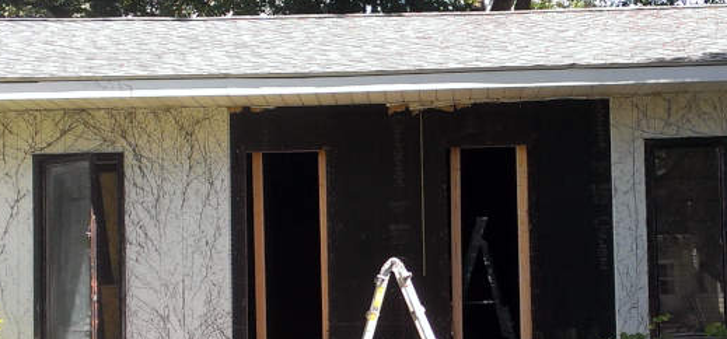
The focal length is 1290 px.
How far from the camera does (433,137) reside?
10.1m

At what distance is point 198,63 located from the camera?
999 centimetres

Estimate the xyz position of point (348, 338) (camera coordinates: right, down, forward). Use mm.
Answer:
(-114, 1314, 10148)

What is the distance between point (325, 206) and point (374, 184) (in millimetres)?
439

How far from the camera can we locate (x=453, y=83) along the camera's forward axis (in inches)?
362

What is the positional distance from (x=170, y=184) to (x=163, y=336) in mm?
1167

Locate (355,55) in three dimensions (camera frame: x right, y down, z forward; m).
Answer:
(-0.06, -0.90, 10.29)

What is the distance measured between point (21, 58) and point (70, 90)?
124 centimetres

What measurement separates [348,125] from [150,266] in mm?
1860

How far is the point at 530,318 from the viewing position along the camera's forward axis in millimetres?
9965

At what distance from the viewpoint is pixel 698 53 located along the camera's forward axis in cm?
947

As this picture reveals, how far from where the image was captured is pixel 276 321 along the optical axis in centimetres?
1333

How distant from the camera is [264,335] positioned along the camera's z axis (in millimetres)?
11022

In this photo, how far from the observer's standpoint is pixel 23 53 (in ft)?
35.4

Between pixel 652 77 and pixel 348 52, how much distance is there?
2566 mm

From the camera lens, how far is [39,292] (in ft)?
33.5

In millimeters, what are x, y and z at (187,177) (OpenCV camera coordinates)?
(-1346, 59, 10150)

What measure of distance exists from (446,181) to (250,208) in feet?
8.56
